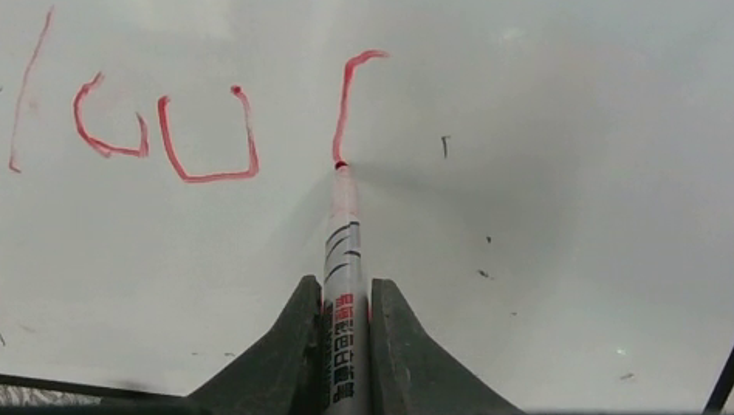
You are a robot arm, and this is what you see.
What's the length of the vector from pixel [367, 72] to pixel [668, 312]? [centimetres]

approx. 12.5 cm

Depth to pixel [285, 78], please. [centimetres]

approx. 18.7 cm

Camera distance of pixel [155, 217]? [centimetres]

approx. 21.9 cm

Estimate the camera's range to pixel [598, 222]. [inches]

approx. 7.9 in

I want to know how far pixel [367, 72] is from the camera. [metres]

approx. 0.183 m

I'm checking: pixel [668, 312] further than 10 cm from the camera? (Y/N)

Y

